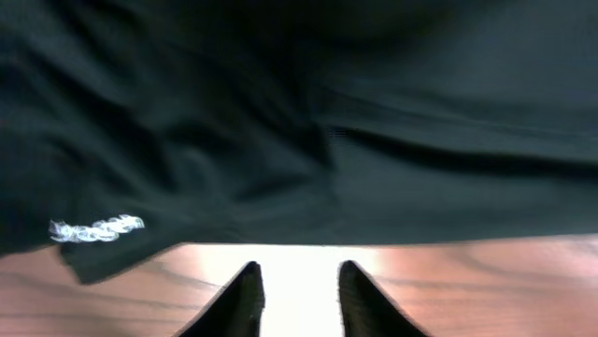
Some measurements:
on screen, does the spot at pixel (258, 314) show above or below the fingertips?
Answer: In the picture, the spot at pixel (258, 314) is below the fingertips.
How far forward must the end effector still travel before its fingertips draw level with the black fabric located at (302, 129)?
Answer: That'd be 8.8cm.
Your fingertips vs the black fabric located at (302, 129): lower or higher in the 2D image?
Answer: The fingertips are lower in the 2D image.
